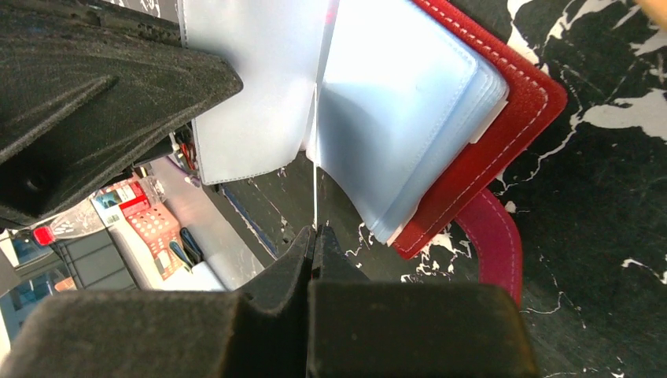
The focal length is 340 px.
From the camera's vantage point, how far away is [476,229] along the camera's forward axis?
12.5 cm

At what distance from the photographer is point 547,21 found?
0.287 feet

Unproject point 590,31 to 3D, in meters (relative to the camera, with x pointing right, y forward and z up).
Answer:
(0.062, 0.082, 0.039)

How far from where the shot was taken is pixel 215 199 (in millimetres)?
417

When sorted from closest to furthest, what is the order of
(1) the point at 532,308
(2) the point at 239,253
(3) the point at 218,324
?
1. (3) the point at 218,324
2. (1) the point at 532,308
3. (2) the point at 239,253

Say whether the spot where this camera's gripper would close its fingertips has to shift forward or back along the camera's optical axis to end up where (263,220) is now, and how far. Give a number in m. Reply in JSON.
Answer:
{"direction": "forward", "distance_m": 0.176}

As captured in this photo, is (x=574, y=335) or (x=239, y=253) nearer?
(x=574, y=335)

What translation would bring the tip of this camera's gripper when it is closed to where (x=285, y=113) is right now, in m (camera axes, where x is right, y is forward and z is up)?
(-0.013, 0.001, 0.053)

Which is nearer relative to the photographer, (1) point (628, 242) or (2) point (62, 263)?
(1) point (628, 242)

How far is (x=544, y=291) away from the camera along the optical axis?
0.401 feet

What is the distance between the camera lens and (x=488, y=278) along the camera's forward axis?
0.405 ft

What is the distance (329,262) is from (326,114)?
8.0cm

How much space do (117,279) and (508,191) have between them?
8.483ft

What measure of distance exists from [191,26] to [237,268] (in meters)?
0.443

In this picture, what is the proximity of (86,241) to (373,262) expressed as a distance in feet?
8.990

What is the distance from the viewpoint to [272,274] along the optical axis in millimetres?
89

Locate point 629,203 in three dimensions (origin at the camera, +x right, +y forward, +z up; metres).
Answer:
(0.079, 0.091, -0.003)

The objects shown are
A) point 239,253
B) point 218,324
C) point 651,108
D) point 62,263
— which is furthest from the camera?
point 62,263

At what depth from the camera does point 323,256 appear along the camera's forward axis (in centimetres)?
10.2

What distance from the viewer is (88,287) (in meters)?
2.125

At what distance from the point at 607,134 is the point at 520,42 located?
3.4 centimetres

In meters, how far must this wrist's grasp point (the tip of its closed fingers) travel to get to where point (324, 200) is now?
0.067

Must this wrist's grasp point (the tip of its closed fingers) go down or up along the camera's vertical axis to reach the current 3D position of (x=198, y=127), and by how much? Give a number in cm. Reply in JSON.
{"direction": "up", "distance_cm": 4.2}

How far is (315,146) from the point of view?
6.70 inches

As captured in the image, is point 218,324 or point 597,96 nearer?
point 218,324

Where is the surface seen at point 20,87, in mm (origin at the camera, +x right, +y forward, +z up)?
(-80, 86, 27)
